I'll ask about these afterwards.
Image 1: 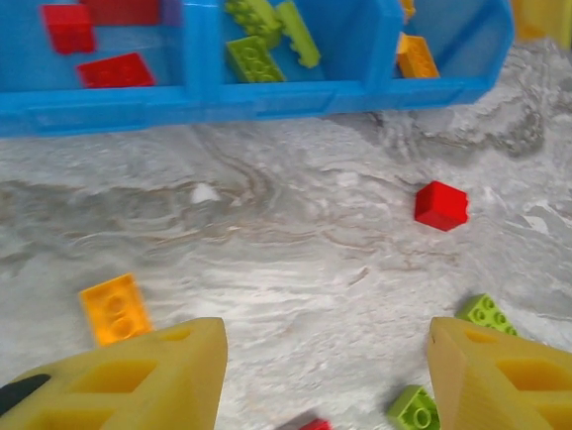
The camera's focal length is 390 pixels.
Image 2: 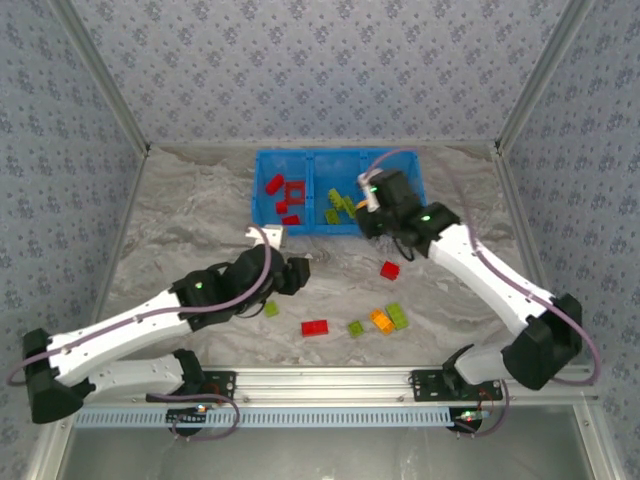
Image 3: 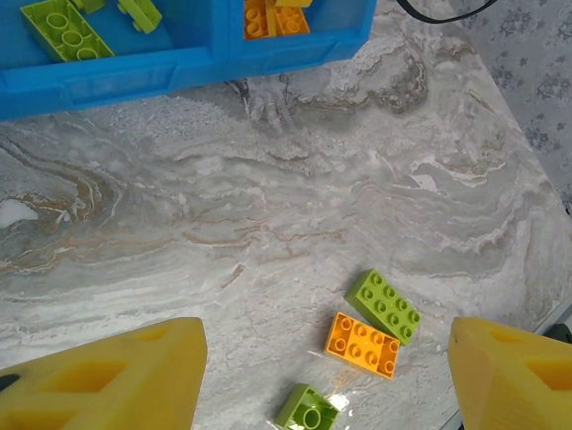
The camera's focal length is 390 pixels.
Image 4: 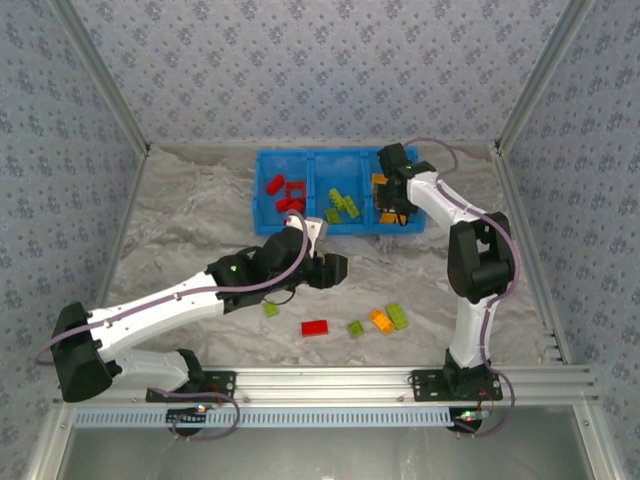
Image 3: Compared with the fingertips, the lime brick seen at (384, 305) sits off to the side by 0.049 metres right.
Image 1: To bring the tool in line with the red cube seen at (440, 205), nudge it right.
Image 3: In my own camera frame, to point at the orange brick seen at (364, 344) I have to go down.
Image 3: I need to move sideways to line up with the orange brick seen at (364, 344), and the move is 0.031 metres right.
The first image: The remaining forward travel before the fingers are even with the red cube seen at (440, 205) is 0.249 metres.
